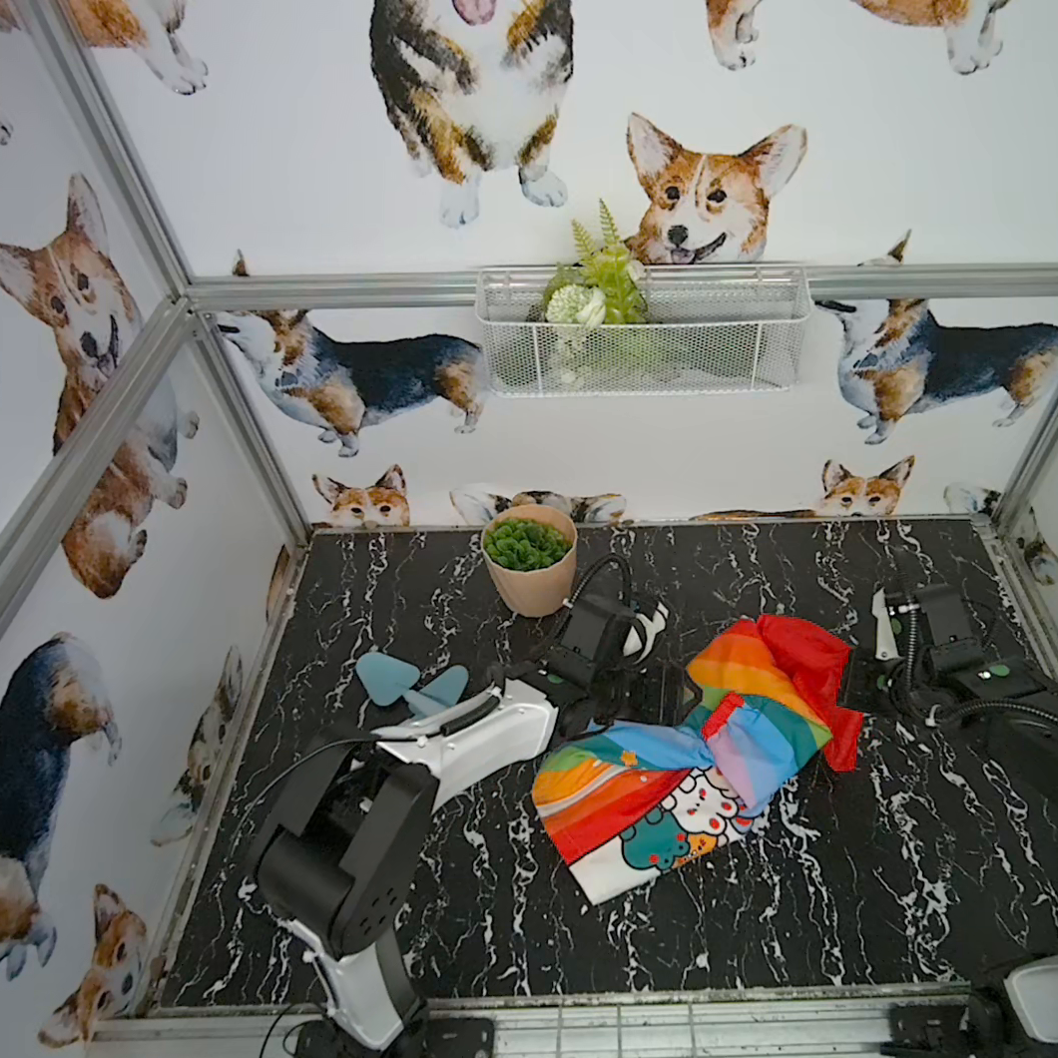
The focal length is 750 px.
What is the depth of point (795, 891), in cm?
85.9
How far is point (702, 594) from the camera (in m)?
1.152
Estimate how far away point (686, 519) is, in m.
1.294
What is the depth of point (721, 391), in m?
0.934
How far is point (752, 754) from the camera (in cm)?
90.6
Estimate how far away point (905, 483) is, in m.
1.243
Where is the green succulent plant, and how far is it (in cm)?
(517, 545), 104.0 cm
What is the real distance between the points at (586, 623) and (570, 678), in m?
0.056
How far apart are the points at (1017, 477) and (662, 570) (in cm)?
59.4
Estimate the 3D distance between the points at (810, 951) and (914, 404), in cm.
77.7
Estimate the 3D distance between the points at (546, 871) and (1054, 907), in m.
0.582
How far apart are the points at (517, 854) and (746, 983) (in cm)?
29.4
